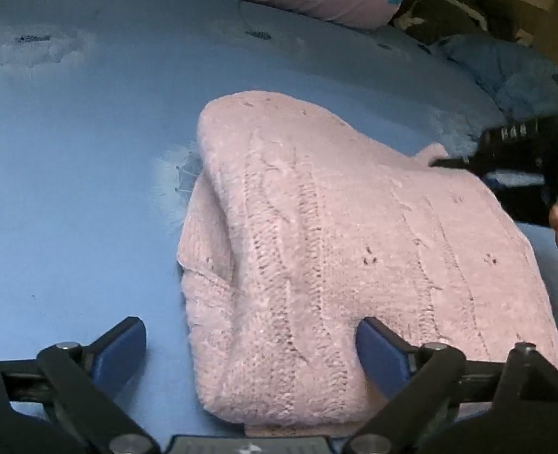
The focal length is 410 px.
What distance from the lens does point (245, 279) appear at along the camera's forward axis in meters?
0.144

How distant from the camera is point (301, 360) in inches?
5.35

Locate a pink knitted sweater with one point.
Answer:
(329, 247)

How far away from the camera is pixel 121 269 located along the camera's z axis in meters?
0.197

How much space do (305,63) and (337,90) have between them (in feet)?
0.352

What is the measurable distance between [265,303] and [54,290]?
0.360 feet

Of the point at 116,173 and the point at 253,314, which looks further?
the point at 116,173

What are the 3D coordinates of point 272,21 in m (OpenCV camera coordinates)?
(-0.008, -0.400, 0.723)

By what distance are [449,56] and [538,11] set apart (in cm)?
44.9

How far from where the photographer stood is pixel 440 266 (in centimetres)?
19.2

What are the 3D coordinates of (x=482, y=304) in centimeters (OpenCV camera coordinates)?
(10.4, 3.9, 18.6)

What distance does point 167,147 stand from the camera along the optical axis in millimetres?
290

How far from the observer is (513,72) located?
822 millimetres

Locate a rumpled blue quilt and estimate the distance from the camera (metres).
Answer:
[520,73], 0.812 metres

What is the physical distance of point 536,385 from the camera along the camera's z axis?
0.078m

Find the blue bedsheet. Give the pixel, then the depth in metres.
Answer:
(8, 149), 0.235 metres

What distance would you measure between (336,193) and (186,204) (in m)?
0.108

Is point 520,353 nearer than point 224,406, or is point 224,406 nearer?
point 520,353

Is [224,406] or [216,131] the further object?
[216,131]

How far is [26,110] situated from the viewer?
27.4 centimetres
